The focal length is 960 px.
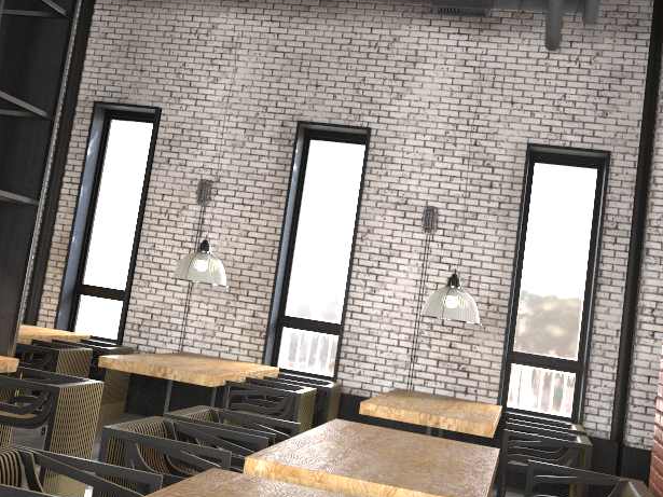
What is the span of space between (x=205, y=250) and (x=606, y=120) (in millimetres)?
4191

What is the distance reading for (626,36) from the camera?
9.64 meters

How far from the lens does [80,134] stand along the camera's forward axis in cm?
1076

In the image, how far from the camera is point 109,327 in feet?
35.4

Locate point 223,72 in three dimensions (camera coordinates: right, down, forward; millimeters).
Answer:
(-1198, -1952, 10471)

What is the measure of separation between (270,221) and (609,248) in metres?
3.44

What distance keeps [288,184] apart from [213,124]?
3.70ft

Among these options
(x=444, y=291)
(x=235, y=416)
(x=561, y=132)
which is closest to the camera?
(x=235, y=416)

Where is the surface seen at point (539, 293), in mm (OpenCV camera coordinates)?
(2101, 449, 9903)

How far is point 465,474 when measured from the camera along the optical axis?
4.63m

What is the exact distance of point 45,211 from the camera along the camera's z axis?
35.0 ft

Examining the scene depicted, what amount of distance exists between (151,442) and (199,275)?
415 cm

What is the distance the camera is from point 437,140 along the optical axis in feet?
32.6

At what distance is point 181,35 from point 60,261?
290 centimetres

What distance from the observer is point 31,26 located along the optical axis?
6904 mm

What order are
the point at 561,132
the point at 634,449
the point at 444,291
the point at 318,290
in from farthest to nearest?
1. the point at 318,290
2. the point at 561,132
3. the point at 634,449
4. the point at 444,291

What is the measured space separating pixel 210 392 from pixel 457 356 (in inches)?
102

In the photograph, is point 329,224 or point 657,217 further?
point 329,224

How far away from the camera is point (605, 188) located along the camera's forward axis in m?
9.50

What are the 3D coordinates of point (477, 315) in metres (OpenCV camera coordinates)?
(1.22, 0.56, 8.23)

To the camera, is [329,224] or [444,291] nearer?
[444,291]

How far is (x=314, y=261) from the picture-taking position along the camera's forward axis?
10388 millimetres

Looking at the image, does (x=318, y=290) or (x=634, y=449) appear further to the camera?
(x=318, y=290)
